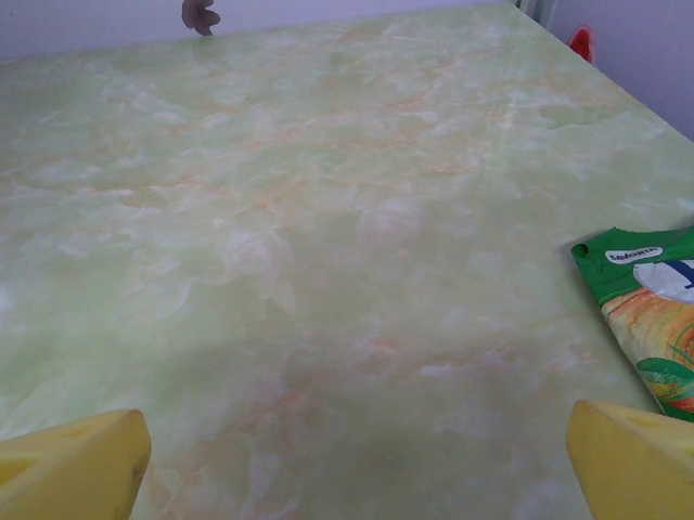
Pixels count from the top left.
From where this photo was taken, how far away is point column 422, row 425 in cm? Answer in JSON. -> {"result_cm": 15}
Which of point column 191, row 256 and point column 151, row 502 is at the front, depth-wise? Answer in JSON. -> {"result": "point column 151, row 502"}
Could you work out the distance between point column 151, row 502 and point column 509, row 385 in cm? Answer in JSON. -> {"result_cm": 13}
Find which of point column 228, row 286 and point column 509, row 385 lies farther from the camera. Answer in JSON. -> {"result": "point column 228, row 286"}
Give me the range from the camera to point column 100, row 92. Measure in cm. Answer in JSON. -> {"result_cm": 32}
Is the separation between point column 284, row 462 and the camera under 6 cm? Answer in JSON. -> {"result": false}
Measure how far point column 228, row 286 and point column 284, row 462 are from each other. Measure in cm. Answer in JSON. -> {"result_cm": 8}
